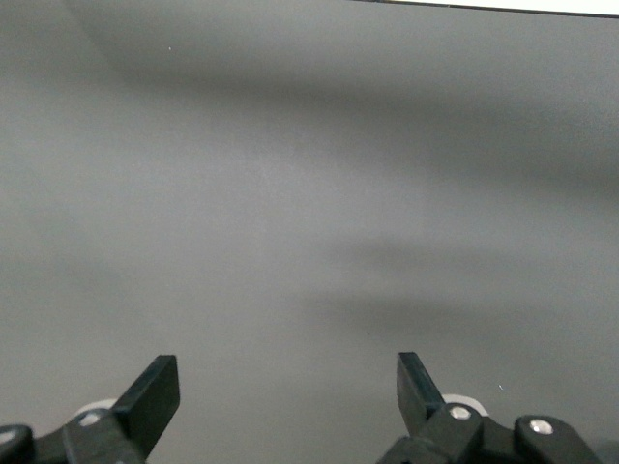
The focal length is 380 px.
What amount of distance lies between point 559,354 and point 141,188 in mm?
596

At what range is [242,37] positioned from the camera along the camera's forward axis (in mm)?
462

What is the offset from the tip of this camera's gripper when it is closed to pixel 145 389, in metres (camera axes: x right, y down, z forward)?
(-0.044, -0.012, -0.042)

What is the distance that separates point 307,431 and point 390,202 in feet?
1.13

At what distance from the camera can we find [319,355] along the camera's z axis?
1.690ft

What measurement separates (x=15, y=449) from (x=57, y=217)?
51.8cm

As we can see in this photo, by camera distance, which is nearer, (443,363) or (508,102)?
(508,102)

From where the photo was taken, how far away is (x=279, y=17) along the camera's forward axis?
45.5cm

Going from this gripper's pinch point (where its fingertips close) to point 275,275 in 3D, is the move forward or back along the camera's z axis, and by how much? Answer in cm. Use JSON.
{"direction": "forward", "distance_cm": 34.0}

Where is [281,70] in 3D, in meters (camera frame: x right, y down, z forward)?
(-0.038, -0.207, 0.464)

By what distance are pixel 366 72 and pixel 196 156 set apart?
0.24m

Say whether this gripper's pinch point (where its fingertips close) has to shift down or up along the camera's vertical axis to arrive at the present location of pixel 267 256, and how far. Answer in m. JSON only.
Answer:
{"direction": "up", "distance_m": 0.035}

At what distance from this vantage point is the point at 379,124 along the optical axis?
46.5 centimetres

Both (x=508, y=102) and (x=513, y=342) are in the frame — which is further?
(x=513, y=342)

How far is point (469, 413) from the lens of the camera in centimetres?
10.5

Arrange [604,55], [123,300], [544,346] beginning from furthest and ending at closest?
[123,300] → [544,346] → [604,55]

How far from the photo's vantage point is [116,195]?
1.665 feet

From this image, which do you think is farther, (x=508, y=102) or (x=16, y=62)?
(x=16, y=62)

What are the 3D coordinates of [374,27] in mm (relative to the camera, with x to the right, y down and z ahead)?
(75, -251, 448)

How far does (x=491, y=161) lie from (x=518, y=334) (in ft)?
0.75

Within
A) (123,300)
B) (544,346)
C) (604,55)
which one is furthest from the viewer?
(123,300)

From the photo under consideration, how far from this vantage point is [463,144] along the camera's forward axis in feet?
1.51

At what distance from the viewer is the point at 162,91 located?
48.1 centimetres

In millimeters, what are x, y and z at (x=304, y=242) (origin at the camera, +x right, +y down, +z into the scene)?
(-11, 8, 494)

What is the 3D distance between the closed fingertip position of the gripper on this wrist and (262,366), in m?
0.39

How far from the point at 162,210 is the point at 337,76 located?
28.6 centimetres

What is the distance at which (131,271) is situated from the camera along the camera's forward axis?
0.52 m
